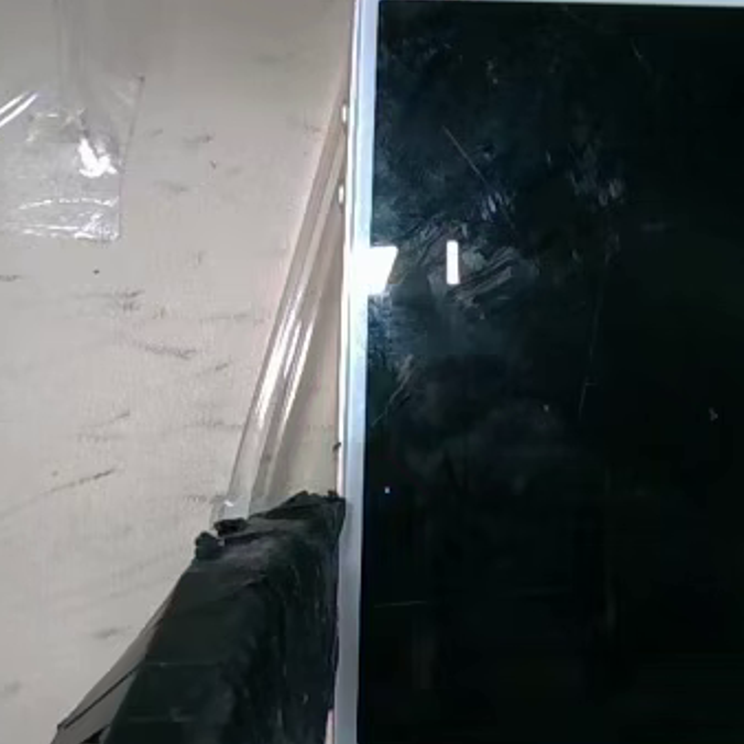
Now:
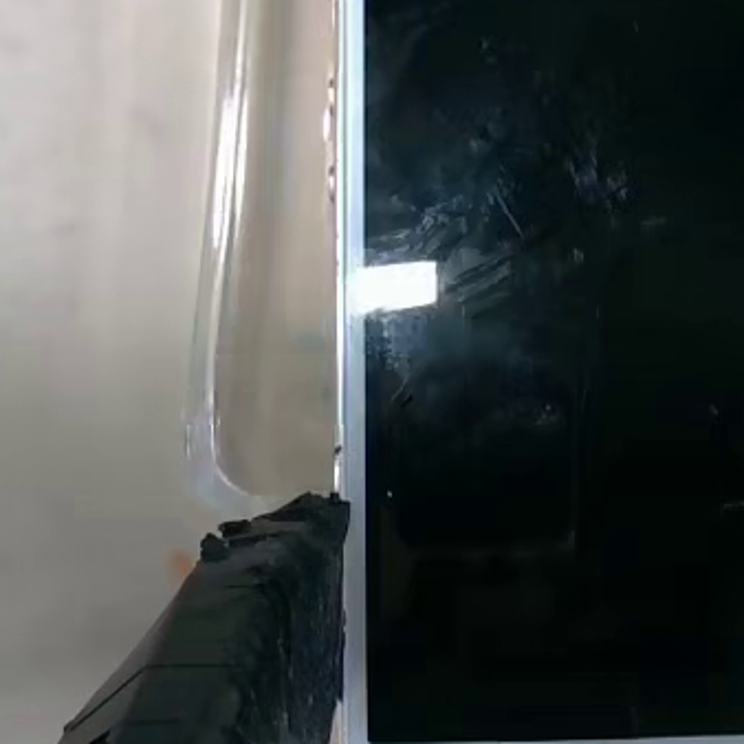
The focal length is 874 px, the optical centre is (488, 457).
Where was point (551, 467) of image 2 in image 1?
moved
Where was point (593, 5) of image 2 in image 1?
moved
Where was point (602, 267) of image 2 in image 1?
moved
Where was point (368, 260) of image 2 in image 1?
moved
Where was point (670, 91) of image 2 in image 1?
moved
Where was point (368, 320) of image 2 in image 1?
moved
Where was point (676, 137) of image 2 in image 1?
moved
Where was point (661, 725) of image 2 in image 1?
moved
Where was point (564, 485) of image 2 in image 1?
moved
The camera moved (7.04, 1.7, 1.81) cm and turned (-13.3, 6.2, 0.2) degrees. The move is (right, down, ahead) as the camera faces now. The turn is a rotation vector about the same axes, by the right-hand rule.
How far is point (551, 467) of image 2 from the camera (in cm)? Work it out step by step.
In image 1: it moved, so can't triangulate
Depth ≈ 9.4 cm
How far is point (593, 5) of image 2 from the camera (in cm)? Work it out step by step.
In image 1: it moved, so can't triangulate
Depth ≈ 9.1 cm
